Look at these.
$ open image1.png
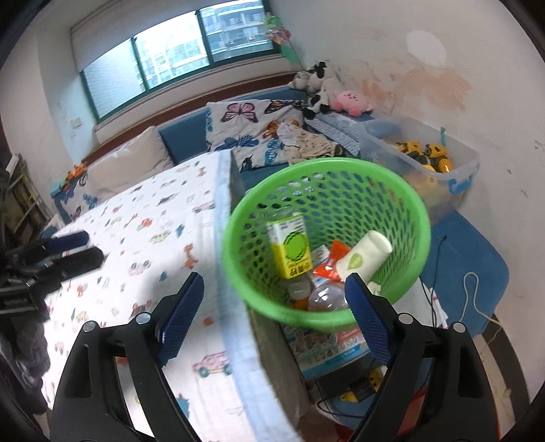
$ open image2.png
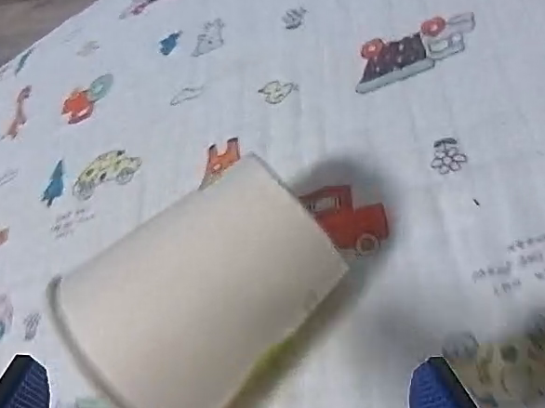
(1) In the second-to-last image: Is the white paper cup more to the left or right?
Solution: right
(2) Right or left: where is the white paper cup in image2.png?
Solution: left
